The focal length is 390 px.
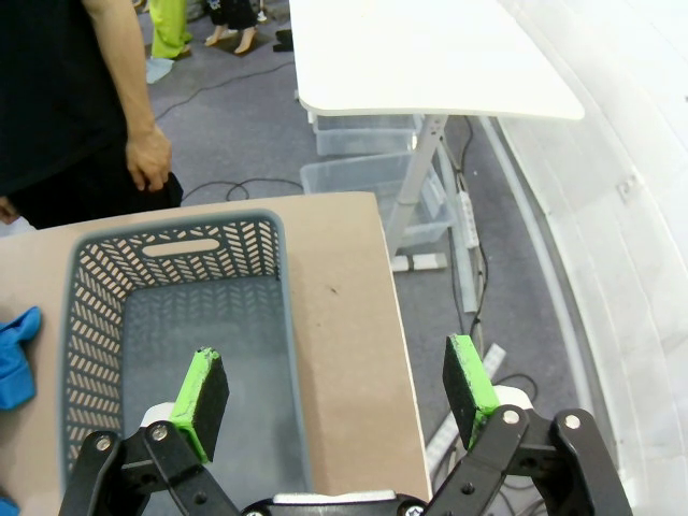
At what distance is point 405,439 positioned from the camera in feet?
1.275

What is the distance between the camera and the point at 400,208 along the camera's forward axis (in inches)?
43.04

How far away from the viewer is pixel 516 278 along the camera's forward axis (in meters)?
1.511

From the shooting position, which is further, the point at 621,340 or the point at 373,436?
the point at 621,340

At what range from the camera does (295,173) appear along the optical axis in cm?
166.9

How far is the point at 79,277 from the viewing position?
330 mm

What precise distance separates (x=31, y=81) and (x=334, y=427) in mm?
663

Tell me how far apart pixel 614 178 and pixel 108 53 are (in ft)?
4.870

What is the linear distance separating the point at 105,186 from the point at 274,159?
110.2cm

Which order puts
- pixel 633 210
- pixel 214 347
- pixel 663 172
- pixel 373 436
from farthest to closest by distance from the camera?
pixel 633 210, pixel 663 172, pixel 214 347, pixel 373 436

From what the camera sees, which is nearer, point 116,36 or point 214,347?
point 214,347

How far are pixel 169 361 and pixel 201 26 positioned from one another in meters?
2.656

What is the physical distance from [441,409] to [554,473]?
131.3 cm

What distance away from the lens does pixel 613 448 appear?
1.157 m

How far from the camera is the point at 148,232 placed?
34.9 cm

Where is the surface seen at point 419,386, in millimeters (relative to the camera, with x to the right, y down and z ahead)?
(266, 416, 1319)

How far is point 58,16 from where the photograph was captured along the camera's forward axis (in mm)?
375

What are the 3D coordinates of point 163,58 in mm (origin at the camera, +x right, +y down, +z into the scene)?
(-1095, -1274, 1971)

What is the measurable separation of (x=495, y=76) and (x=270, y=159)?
119.6 centimetres

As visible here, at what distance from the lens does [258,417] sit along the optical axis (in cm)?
39.2

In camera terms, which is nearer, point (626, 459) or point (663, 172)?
point (663, 172)

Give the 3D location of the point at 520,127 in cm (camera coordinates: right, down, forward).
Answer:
(83.7, -66.5, 164.7)

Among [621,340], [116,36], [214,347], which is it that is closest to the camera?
[214,347]
